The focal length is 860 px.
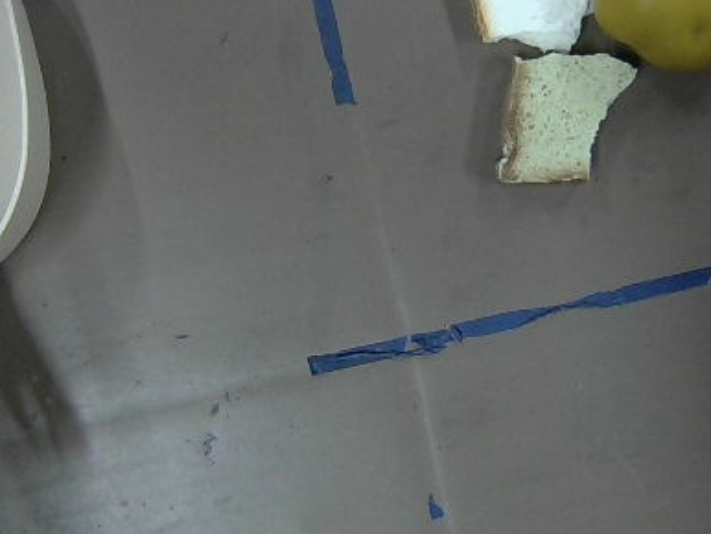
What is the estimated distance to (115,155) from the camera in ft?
1.549

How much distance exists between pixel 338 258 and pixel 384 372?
0.224 ft

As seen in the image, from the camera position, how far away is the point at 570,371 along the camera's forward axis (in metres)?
0.470

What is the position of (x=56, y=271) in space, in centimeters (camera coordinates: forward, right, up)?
(47.7, -16.2, -0.3)

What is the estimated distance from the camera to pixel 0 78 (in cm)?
47.0

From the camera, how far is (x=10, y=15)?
446 mm

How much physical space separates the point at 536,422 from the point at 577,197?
12.7cm

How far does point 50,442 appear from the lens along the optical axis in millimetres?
484

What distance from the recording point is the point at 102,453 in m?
0.483

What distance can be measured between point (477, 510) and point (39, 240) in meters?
0.284

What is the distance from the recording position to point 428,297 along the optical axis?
471 mm

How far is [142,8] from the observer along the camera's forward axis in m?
0.467

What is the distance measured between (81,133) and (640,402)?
1.111 ft

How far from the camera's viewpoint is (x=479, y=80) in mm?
462

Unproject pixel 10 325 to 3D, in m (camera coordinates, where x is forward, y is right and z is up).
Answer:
(0.480, -0.188, -0.032)

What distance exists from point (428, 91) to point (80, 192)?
0.195 metres

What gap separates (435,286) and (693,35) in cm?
18.0

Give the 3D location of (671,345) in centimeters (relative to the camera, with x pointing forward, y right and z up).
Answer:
(46.7, 17.6, -4.3)
